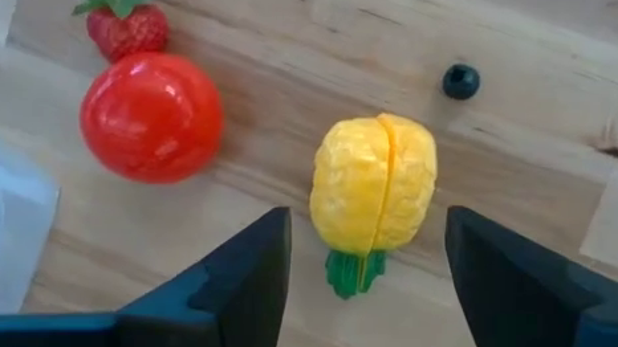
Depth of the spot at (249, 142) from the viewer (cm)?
20.1
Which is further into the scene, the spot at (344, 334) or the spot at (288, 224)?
spot at (344, 334)
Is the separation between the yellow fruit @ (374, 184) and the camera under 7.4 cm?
no
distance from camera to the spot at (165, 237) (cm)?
21.3
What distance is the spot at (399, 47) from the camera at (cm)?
18.6
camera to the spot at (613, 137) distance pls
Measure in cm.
17.8
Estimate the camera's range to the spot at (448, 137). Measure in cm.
18.8
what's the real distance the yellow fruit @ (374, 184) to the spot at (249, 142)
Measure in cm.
7.0
